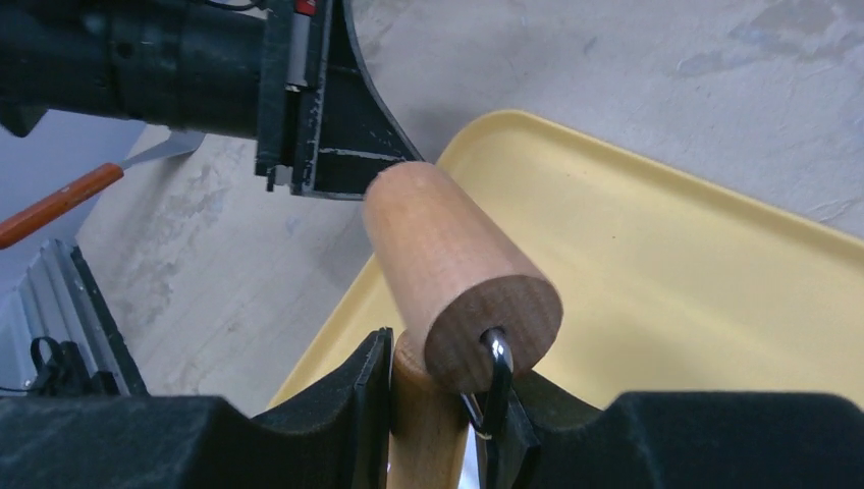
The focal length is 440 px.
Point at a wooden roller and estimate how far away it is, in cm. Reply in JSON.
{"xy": [469, 287], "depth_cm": 8.2}
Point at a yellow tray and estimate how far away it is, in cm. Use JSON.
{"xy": [709, 284], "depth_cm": 18.3}
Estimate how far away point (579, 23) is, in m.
0.261
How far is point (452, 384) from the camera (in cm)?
9.2
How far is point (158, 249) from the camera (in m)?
0.418
